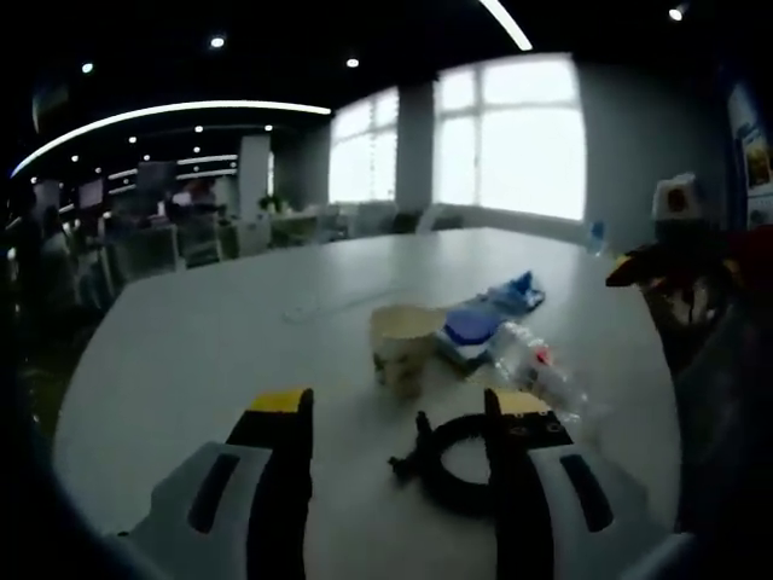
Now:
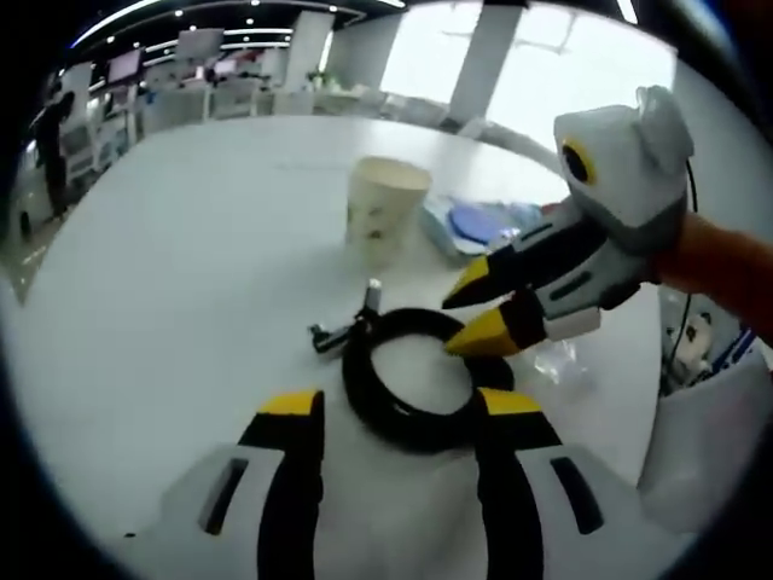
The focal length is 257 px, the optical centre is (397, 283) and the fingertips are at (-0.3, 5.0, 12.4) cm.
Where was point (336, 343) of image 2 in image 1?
[411, 465]
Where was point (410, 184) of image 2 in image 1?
[426, 330]
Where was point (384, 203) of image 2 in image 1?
[408, 350]
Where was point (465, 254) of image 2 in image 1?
[472, 360]
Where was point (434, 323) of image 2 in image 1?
[479, 423]
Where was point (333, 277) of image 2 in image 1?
[382, 416]
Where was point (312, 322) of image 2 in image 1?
[388, 456]
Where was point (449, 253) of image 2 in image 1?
[461, 364]
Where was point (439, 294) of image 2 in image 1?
[471, 401]
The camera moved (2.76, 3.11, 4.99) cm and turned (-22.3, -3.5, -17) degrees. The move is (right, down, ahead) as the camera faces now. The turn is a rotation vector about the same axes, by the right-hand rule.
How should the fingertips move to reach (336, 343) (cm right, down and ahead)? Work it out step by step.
Match in image 1: (411, 465)
Lens distortion: too large to triangulate
Depth by eye ≈ 14.4 cm
Right of the camera ≈ -3.6 cm
Down from the camera ≈ 3.5 cm
From the fingertips = (right, down, depth) − fingertips = (-3.6, 3.5, 14.4) − (-0.3, 5.0, 12.4) = (-3.3, -1.5, 2.0) cm
Is that point where the fingertips would close? no
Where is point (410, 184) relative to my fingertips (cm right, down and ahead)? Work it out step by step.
Match in image 1: (426, 330)
Lens distortion: too large to triangulate
Depth by eye ≈ 20.3 cm
Right of the camera ≈ 1.0 cm
Down from the camera ≈ -8.3 cm
From the fingertips = (right, down, depth) − fingertips = (1.0, -8.3, 20.3) − (-0.3, 5.0, 12.4) = (1.3, -13.3, 7.9) cm
Is that point where the fingertips would close? no
